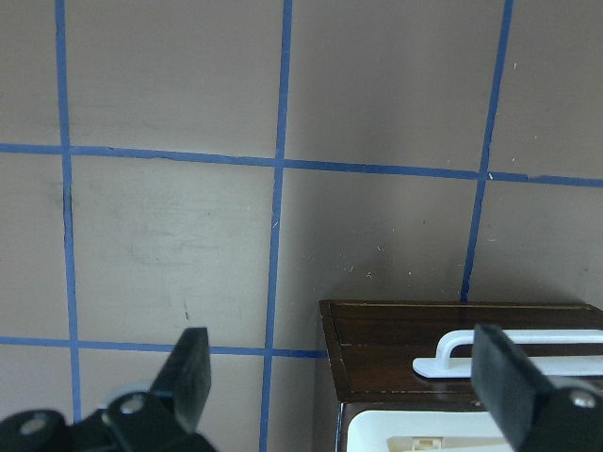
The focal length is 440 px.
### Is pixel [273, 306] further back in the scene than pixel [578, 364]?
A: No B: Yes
B

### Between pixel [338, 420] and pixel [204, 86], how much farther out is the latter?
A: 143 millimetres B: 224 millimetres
A

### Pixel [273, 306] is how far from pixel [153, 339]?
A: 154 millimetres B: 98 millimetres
A

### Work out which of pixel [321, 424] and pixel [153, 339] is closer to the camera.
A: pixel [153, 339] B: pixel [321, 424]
B

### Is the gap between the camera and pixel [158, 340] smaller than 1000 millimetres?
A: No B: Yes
B

